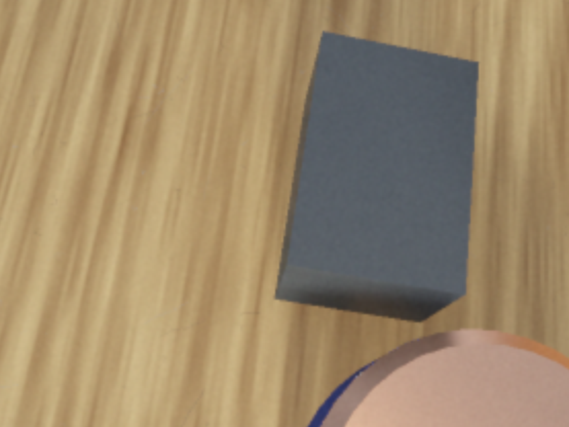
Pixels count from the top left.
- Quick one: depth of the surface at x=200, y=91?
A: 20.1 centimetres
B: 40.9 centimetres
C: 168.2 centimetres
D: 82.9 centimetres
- A
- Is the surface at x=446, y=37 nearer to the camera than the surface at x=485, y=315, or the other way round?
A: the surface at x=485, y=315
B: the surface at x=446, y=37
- A
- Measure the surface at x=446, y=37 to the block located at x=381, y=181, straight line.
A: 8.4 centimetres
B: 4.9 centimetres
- A
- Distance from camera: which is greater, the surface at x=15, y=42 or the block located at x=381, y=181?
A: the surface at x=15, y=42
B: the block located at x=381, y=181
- A
